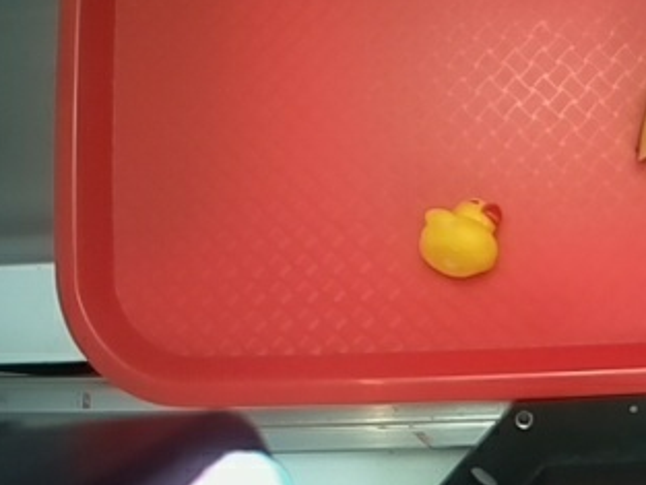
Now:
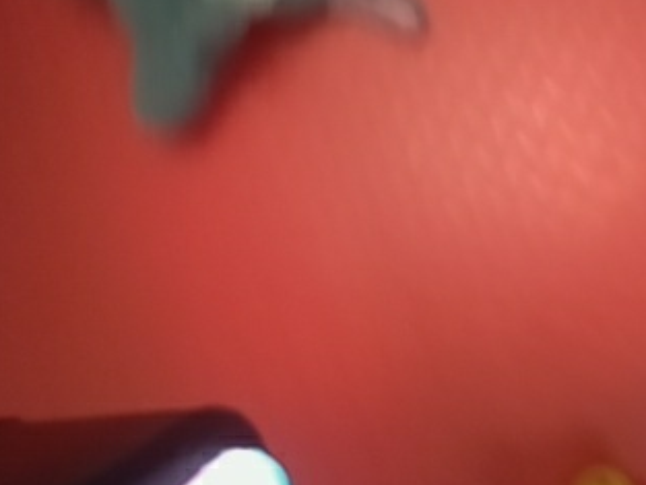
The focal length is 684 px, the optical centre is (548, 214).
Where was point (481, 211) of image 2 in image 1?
[449, 33]
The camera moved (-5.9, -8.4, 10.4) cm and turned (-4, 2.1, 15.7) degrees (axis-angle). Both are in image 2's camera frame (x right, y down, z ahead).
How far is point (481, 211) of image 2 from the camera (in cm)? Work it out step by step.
Same point in image 1: (449, 33)
Lens distortion: small
With the camera's turn undone = (449, 33) rotated by (4, -2.1, -15.7) degrees = (368, 18)
Parallax in y = 18 - 211 = -193 px
Pixels from centre = 18 - 214 = -196 px
Depth = (focal length · move down - pixels from centre · move ahead) / parallax = (684 · (-8.4) - (-196) · 10.4) / (-193) = (-5745.6 - (-2038.4)) / (-193) = -3707.2 / (-193) = 19.2 cm
